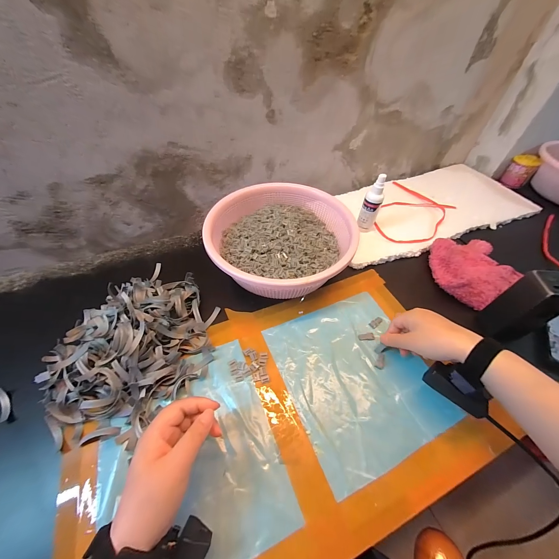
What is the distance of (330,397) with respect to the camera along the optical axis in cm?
36.4

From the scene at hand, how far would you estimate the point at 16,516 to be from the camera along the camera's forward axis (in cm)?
53.9

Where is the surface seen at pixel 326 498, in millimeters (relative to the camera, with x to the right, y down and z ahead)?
(55, 258, 290)

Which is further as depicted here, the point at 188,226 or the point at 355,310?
the point at 188,226

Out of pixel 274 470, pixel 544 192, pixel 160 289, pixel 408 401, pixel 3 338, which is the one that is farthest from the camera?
pixel 544 192

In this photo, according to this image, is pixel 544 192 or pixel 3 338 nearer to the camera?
pixel 3 338

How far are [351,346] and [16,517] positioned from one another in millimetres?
816

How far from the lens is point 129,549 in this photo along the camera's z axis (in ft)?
0.674

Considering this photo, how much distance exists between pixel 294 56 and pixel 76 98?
34.3 cm

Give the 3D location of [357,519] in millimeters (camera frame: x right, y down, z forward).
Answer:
(89, 273, 280)

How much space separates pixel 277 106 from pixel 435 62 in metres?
0.360

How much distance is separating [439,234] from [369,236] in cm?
16.0

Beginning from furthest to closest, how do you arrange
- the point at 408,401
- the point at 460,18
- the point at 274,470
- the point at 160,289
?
the point at 460,18 → the point at 160,289 → the point at 408,401 → the point at 274,470

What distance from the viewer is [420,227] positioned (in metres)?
0.584

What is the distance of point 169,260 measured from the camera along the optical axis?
1.703ft

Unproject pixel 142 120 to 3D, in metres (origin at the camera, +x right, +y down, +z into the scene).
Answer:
(-0.224, -0.260, 0.403)

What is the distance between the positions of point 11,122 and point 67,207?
0.148 meters

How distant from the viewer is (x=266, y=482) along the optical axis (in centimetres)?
30.0

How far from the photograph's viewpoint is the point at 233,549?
0.865ft

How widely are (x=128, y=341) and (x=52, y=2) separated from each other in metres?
0.420

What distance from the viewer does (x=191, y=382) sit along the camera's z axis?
369 millimetres

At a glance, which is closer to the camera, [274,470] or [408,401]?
[274,470]

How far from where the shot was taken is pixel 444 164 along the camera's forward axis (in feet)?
2.453
